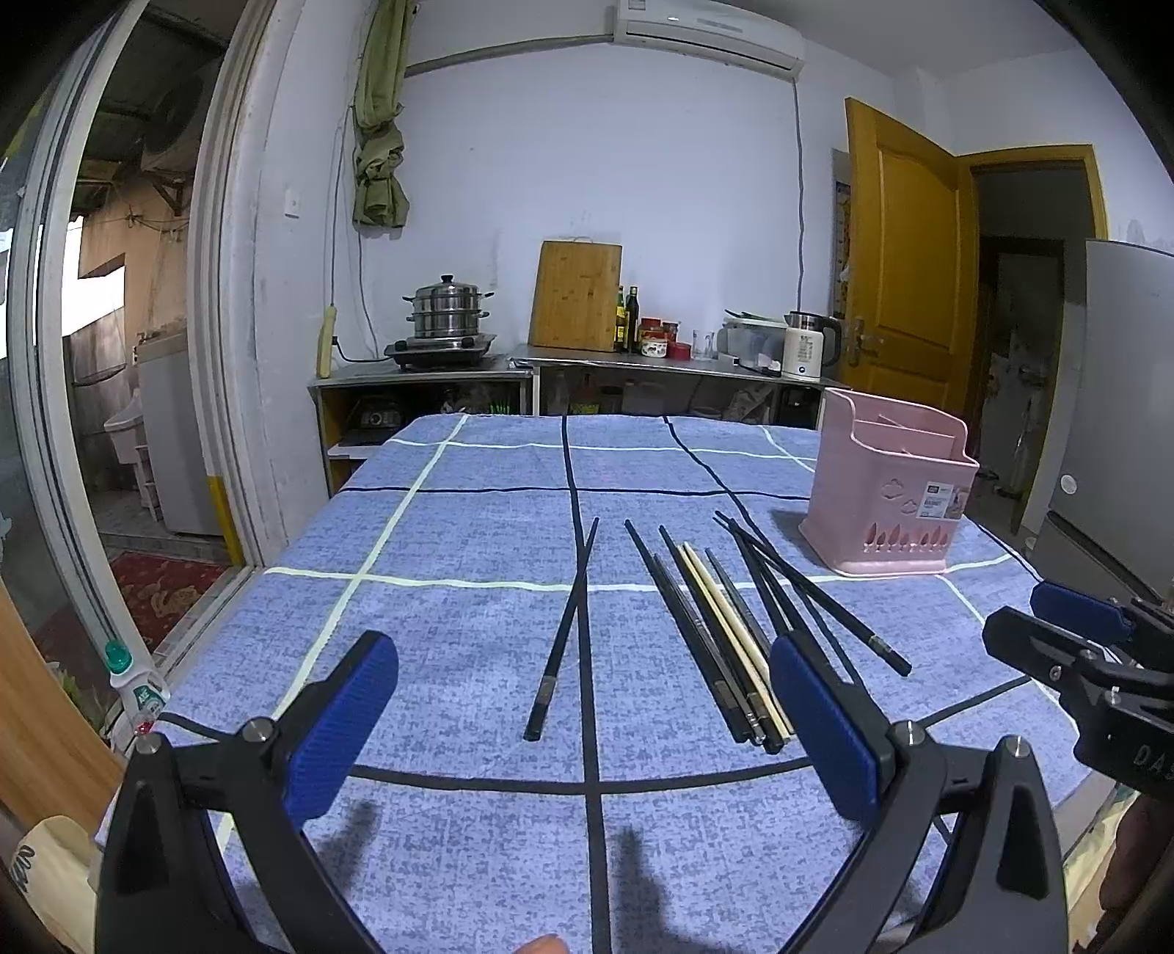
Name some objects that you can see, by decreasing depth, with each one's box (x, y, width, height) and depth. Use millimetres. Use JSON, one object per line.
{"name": "wooden cutting board", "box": [528, 241, 93, 111], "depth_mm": 1585}
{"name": "silver steamer pot", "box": [404, 274, 90, 65], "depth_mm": 1332}
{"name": "white electric kettle", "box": [781, 311, 62, 68], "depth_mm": 1300}
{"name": "pink plastic utensil holder", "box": [800, 389, 178, 187], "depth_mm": 290}
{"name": "black chopstick", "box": [717, 511, 195, 166], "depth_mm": 266}
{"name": "black chopstick", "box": [625, 520, 137, 224], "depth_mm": 210}
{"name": "black chopstick", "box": [523, 517, 76, 224], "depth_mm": 196}
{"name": "beige chopstick", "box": [680, 542, 115, 199], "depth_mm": 195}
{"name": "black chopstick", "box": [658, 525, 126, 229], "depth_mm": 184}

